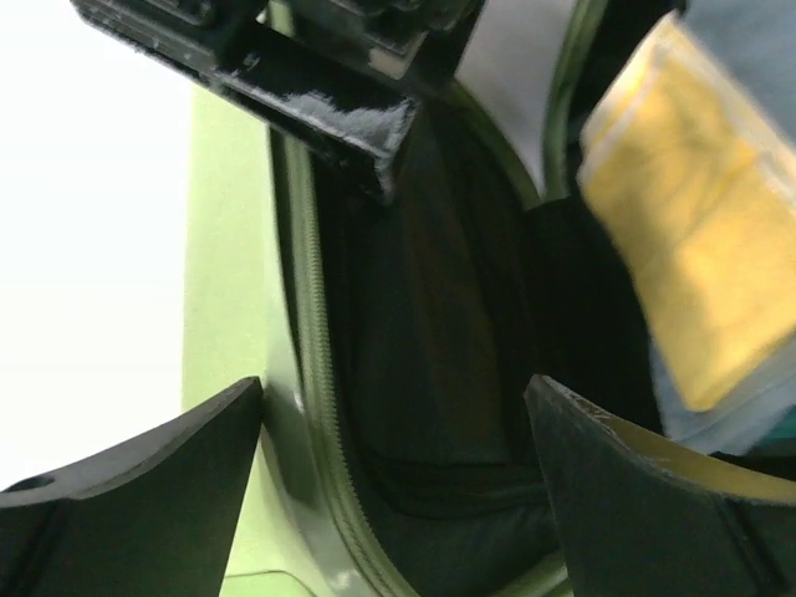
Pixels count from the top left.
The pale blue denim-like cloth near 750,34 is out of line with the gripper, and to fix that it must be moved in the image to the left.
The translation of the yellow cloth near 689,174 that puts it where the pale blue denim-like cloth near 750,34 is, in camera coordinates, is 2 cm right, 7 cm up and 3 cm back.
